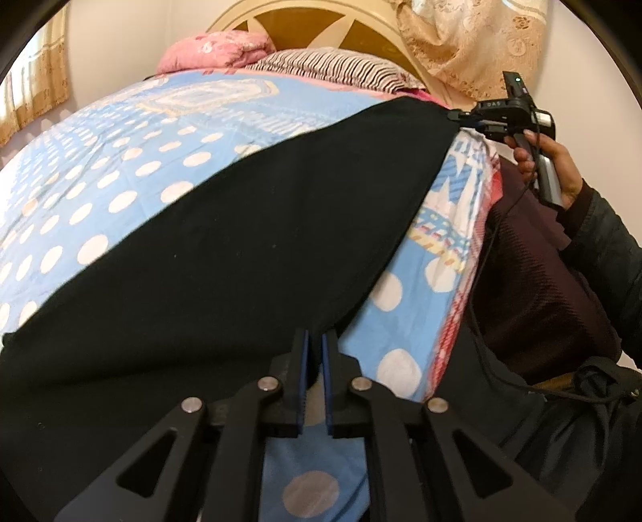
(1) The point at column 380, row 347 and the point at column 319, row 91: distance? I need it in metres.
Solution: Around 0.554 metres.
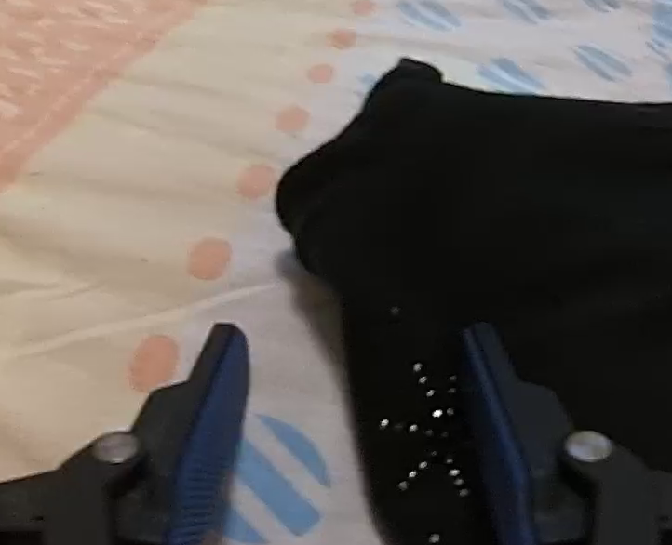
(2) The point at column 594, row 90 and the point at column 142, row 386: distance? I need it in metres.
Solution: Around 0.212 metres.
